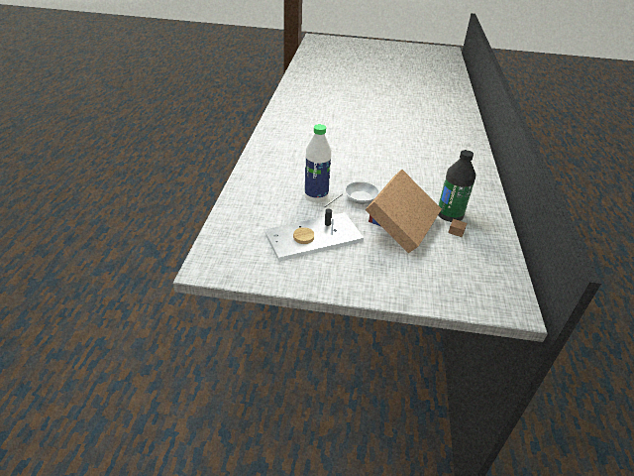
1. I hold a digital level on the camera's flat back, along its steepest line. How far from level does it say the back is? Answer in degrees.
51
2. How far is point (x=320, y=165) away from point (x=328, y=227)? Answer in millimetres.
158
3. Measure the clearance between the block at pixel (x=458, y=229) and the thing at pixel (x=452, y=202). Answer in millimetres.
17
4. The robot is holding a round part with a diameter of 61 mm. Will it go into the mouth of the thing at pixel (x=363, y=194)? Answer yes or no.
yes
